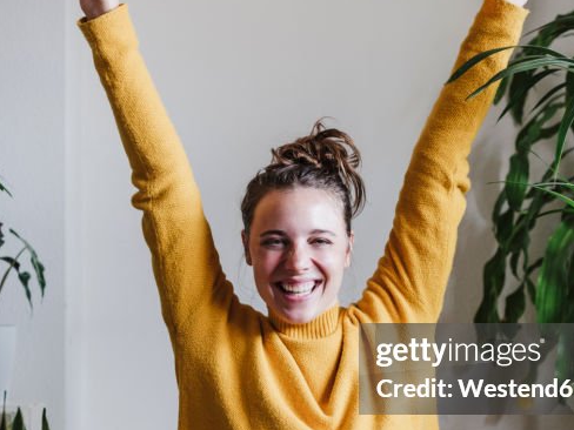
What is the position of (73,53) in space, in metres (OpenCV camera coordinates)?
(-0.64, -0.48, 2.88)

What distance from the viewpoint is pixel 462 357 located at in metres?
3.06

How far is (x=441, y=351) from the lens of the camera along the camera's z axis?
10.1ft

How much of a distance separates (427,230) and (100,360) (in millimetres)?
1733

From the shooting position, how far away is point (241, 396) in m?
1.34

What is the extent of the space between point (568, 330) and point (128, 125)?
166 centimetres

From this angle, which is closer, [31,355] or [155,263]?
[155,263]

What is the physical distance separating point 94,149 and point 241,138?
455 mm

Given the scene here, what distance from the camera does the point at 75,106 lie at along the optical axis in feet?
9.54

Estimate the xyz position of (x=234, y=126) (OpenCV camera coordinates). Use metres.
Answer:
(-0.16, -0.27, 3.00)

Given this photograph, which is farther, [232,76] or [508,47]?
[232,76]

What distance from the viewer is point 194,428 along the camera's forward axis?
1378mm

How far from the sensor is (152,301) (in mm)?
2959

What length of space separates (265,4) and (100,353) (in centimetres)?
119

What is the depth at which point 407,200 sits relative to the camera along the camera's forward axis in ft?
4.79

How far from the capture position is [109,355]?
2942 millimetres

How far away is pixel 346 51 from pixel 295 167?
1.67 metres

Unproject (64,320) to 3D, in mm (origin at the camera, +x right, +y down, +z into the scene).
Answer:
(-639, 302, 2746)

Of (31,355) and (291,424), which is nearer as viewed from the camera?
(291,424)

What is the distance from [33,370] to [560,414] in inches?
63.0

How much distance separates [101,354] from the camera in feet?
9.65
